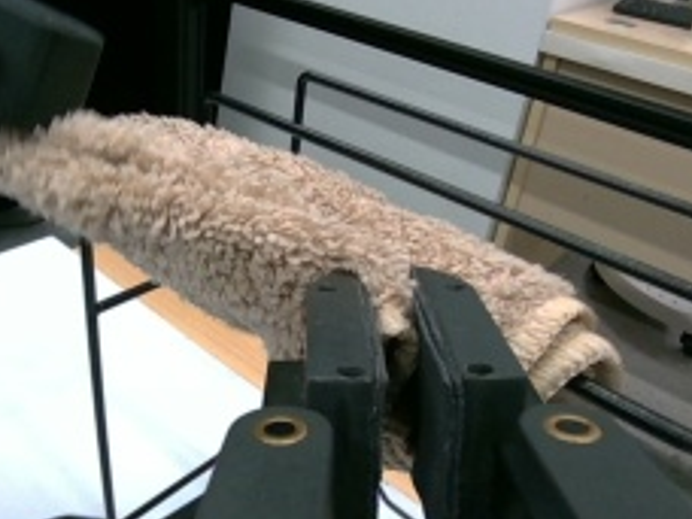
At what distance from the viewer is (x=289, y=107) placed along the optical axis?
1.724 metres

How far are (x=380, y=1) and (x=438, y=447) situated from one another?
150.9cm

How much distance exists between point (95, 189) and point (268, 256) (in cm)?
4.5

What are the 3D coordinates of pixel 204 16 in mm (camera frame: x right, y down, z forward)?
(-313, -538, 1468)

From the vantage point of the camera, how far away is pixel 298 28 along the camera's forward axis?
5.262 feet

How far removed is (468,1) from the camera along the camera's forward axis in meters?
1.347

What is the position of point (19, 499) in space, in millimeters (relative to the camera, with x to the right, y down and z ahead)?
(-194, 142, 380)

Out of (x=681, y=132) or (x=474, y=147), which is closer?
(x=681, y=132)

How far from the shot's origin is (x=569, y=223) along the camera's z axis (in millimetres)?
1408

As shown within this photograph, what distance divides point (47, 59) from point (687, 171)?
4.274 ft

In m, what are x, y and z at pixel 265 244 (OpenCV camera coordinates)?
(-0.015, -0.003, 0.122)

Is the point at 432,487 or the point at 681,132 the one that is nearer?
the point at 432,487

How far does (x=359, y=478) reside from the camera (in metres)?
0.076

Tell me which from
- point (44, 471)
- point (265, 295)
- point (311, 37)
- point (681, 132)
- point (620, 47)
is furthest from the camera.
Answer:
point (311, 37)

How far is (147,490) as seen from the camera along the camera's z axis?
397 millimetres

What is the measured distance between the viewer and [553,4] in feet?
4.130

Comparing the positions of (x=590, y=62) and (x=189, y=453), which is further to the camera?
(x=590, y=62)

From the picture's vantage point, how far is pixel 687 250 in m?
1.276

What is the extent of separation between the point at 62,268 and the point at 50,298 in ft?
0.150

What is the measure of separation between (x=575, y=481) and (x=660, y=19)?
4.911 ft

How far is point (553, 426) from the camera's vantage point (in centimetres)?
6.8

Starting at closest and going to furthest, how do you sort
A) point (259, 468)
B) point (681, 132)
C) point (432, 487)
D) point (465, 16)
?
1. point (259, 468)
2. point (432, 487)
3. point (681, 132)
4. point (465, 16)

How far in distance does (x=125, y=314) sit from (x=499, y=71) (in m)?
0.717
